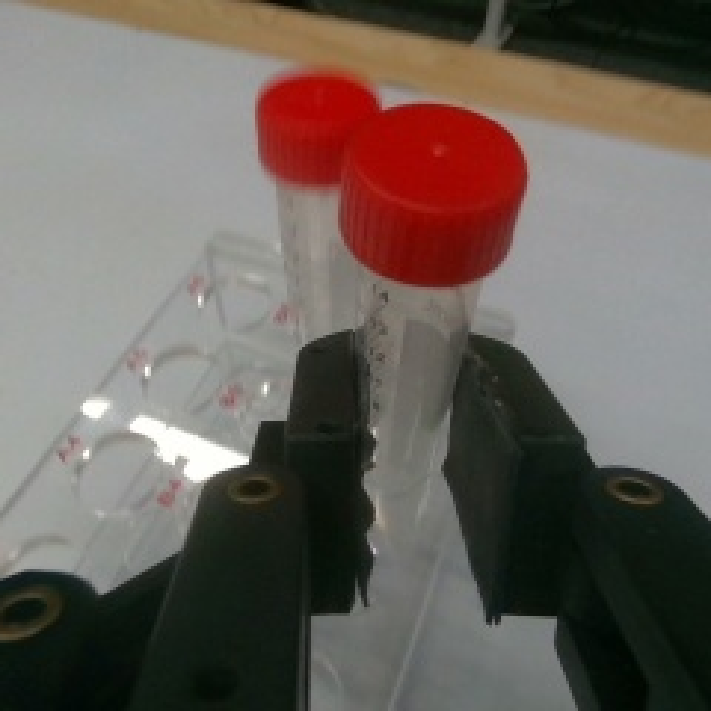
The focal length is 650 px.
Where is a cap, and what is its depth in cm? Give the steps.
Location: (434, 188)
Edge pixels: (342, 195), (522, 195)
Span in pixels = 522 − 342 = 180 px
Real span ≈ 1.6 cm
Distance = focal length × real span / span in pixels = 650 × 1.6 / 180 = 5.8 cm
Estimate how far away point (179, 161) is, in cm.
30.3
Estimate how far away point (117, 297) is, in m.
0.250
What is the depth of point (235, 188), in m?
0.291
